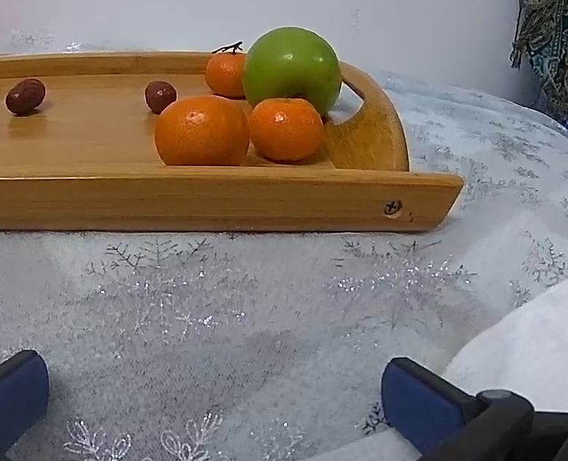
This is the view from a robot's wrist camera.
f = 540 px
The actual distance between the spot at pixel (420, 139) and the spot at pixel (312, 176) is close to 17 cm.
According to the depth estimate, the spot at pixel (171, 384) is 15 cm from the camera.
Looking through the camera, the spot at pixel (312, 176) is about 21 cm away.
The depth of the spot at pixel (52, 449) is 12 cm.
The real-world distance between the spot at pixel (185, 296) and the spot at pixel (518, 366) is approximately 11 cm.
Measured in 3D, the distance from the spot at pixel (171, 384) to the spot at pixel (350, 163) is 15 cm.
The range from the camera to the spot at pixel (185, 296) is 18 cm.
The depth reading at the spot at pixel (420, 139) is 35 cm.
